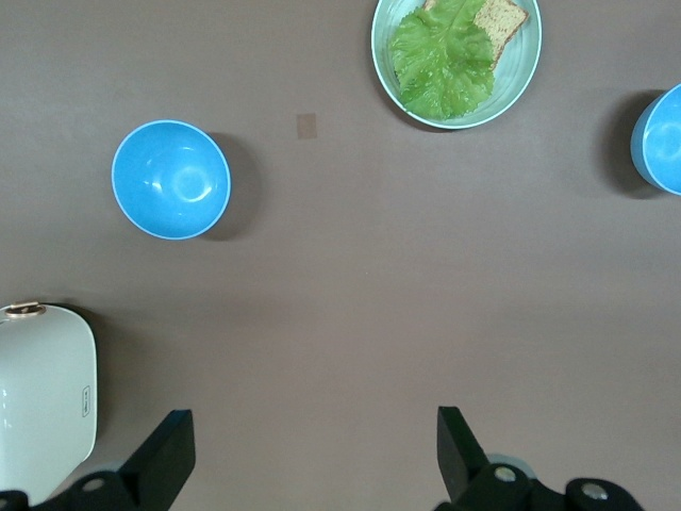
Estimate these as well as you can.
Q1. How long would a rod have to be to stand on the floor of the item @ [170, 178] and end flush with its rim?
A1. 4.9 cm

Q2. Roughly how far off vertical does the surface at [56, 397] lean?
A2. 0°

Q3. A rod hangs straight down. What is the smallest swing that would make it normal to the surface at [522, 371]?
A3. 0°

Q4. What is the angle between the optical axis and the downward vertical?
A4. 10°

